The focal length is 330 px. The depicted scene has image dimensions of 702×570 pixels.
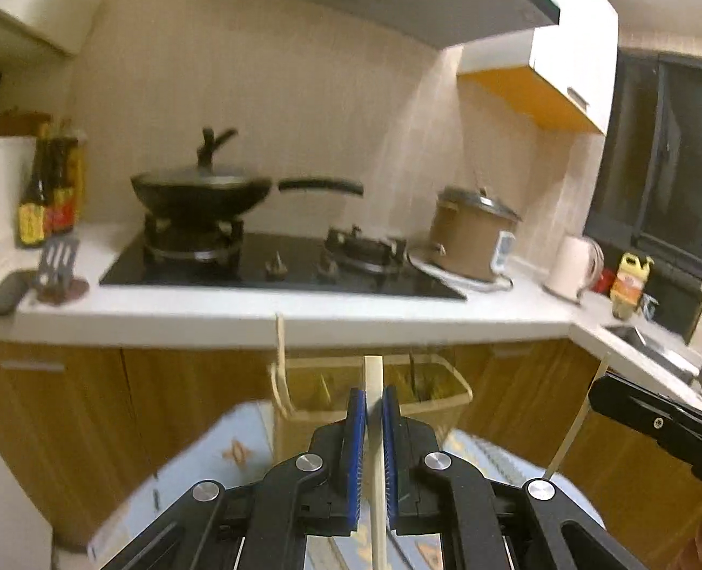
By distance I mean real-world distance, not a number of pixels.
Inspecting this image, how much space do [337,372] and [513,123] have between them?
4.422 ft

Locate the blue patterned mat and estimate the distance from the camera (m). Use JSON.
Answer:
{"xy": [203, 471], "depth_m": 0.303}

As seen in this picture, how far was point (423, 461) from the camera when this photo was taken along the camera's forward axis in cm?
7.3

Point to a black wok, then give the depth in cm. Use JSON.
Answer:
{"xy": [201, 190], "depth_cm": 52.3}

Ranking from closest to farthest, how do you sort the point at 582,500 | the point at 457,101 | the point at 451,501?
1. the point at 451,501
2. the point at 582,500
3. the point at 457,101

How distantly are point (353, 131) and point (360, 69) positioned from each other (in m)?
0.216

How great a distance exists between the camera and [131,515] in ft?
0.720

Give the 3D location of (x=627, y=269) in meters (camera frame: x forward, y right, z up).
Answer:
(1.069, 1.183, 0.103)

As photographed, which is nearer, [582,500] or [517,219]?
[582,500]

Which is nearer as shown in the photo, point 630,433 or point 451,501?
point 451,501

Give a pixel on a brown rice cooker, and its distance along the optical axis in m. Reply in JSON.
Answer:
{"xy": [469, 241], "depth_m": 0.890}

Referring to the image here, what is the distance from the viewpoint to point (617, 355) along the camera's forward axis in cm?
64.4

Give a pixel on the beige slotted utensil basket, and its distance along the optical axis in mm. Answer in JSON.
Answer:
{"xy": [429, 406], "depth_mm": 276}

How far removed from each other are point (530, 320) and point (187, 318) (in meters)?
0.703

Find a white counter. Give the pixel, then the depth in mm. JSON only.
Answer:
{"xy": [159, 318], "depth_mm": 386}

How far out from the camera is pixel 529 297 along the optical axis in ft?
3.022

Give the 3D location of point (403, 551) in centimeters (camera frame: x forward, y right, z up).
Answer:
(25.3, 4.9, -26.8)

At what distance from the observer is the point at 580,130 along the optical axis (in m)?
1.023

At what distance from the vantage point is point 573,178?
3.771 ft

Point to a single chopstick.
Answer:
(378, 499)

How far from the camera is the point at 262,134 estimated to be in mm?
882

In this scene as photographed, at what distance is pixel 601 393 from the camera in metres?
0.118

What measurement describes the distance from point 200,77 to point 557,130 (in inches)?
54.58
